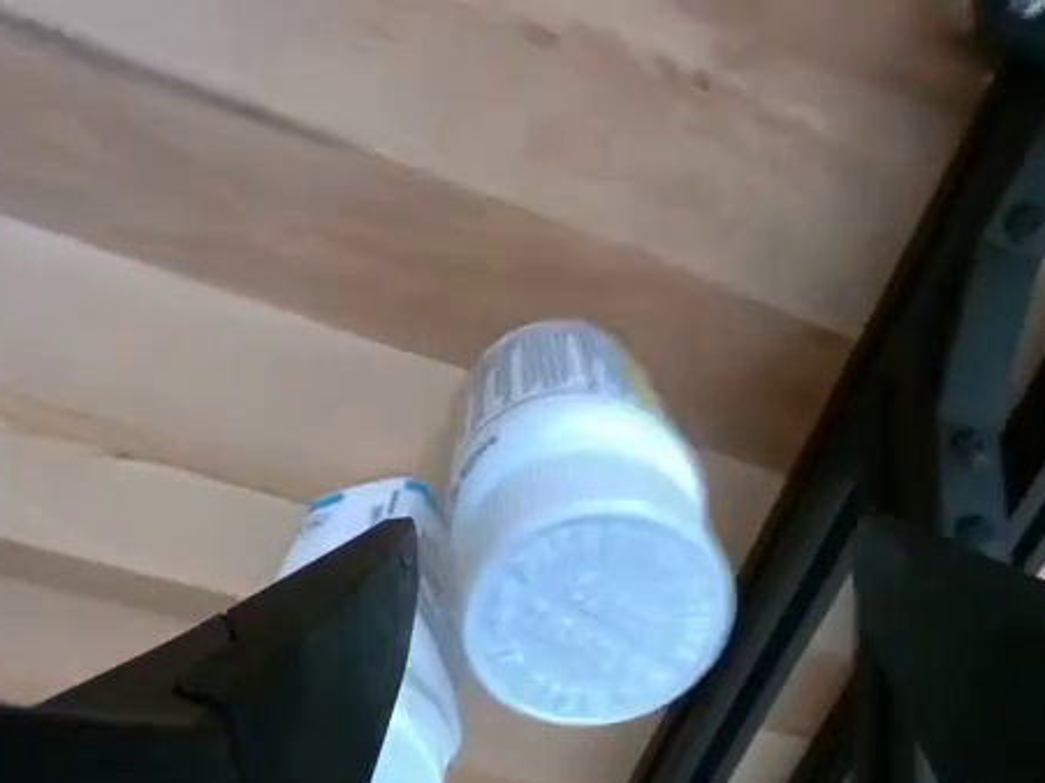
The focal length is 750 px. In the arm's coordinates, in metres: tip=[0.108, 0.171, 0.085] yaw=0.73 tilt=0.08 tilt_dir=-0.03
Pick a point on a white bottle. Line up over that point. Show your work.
White bottle: at (594, 587)
Where the gripper would land: (636, 505)
Gap right in the picture ≈ -0.007 m
Gap up in the picture ≈ -0.014 m
Picture right, in the arm's axes = (cos(yaw), sin(yaw)) = (cos(0.73), sin(0.73)) = (0.745, 0.667)
Picture up, in the arm's axes = (-sin(yaw), cos(yaw)) = (-0.667, 0.745)
Move = gap right × picture right + gap up × picture up = -0.007 × (0.745, 0.667) + (-0.014) × (-0.667, 0.745) = (0.004, -0.015) m
Goal = tip + move = (0.108, 0.171) + (0.004, -0.015) = (0.112, 0.156) m
Length of the move = √(0.004² + (-0.015)²) = 0.016 m
Lined up before the move (within 0.02 m)? 0.016 < 0.02, so yes
